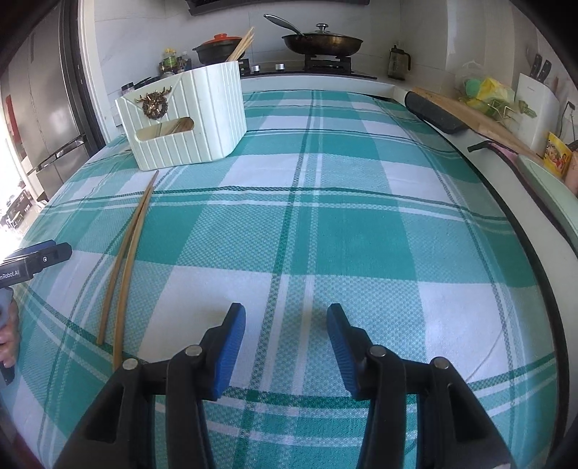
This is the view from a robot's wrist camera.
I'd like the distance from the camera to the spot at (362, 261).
~0.148 m

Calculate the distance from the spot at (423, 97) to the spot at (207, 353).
~0.571 m

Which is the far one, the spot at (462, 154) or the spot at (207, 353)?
the spot at (462, 154)

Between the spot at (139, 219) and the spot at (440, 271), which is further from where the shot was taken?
the spot at (139, 219)

